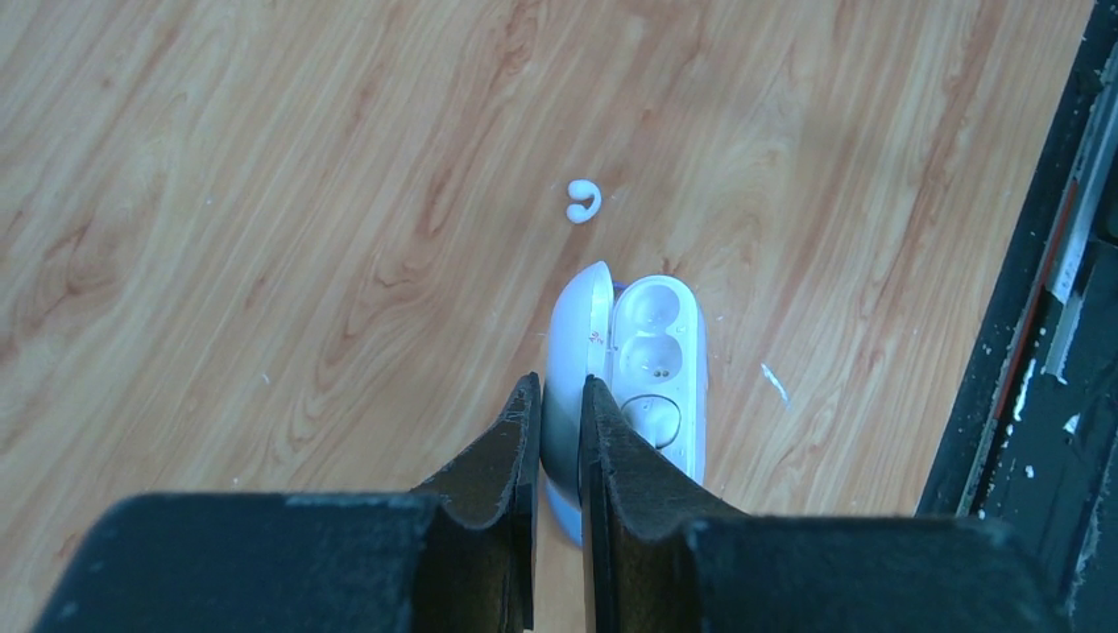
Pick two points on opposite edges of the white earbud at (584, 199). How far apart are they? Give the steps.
Real size ≈ 2.9 cm
Edges: (584, 180), (584, 222)
Size in the image = 222 - 180 = 42 px
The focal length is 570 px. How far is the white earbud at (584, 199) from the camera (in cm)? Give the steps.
Depth = focal length × real size / size in the image = 570 × 2.9 / 42 = 39.4 cm
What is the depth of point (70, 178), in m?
0.376
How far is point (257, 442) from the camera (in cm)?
35.4
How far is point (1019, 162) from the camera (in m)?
0.393
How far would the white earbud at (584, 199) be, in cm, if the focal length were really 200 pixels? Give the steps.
Depth = focal length × real size / size in the image = 200 × 2.9 / 42 = 13.8 cm
